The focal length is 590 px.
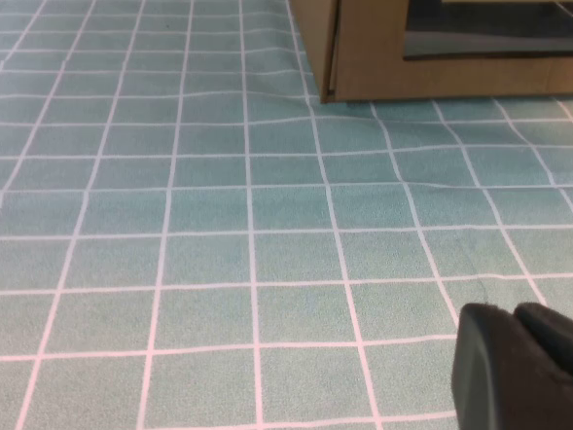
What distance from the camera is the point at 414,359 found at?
0.866 ft

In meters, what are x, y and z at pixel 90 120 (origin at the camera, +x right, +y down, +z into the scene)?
(-0.135, -0.066, 0.409)

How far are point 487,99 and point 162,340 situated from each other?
31.2cm

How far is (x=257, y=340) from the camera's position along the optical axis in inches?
10.58

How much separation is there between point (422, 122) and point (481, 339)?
339 millimetres

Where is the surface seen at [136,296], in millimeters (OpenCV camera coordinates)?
(-73, 40, 286)

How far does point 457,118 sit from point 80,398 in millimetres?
314

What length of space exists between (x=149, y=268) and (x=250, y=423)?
0.336ft

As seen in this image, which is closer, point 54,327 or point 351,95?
point 54,327

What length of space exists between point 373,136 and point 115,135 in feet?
0.571

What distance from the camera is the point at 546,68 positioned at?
0.436m

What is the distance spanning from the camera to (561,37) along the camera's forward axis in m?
0.428

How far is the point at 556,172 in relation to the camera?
0.381m

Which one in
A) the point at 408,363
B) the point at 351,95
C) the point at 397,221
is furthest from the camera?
the point at 351,95

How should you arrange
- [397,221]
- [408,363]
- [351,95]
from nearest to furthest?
1. [408,363]
2. [397,221]
3. [351,95]

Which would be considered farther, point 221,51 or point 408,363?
point 221,51

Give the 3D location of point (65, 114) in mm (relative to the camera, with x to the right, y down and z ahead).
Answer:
(-154, -70, 414)

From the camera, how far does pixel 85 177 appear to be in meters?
0.358

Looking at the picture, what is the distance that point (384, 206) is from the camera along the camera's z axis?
13.68 inches

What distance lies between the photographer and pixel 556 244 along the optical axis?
328 mm

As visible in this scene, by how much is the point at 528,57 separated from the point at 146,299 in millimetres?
321

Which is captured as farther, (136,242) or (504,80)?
(504,80)

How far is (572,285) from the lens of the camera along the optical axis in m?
0.304
